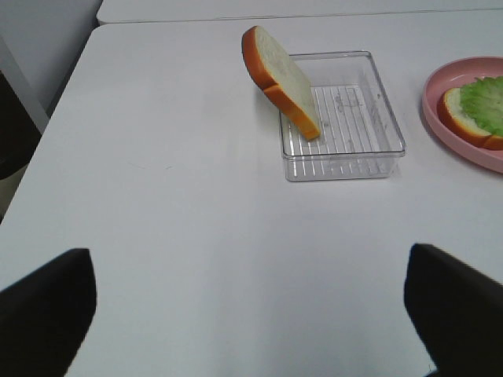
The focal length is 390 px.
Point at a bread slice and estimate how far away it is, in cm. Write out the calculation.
Position in the image: (269, 64)
Edge pixels: (243, 34), (319, 126)
Apparent size = sqrt((319 - 243)^2 + (126 - 34)^2) = 119 px
True size ≈ 14.3 cm
Depth = focal length * true size / apparent size = 390 * 14.3 / 119 = 46.9 cm
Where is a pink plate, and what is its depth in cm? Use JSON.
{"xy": [460, 72], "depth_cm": 54.9}
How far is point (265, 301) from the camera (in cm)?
36.2
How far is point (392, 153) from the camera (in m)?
0.418
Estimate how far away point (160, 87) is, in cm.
57.8
